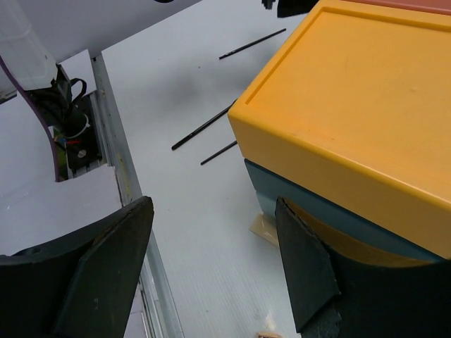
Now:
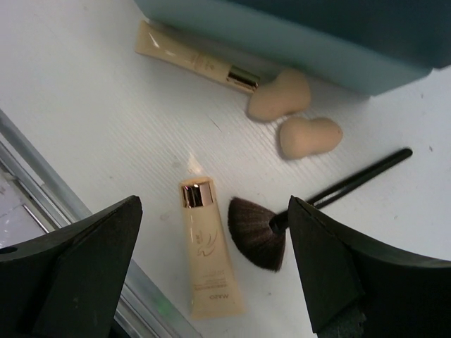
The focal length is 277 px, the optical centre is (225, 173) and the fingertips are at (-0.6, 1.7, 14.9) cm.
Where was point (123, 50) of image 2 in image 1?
[241, 227]
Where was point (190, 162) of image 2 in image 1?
[268, 318]
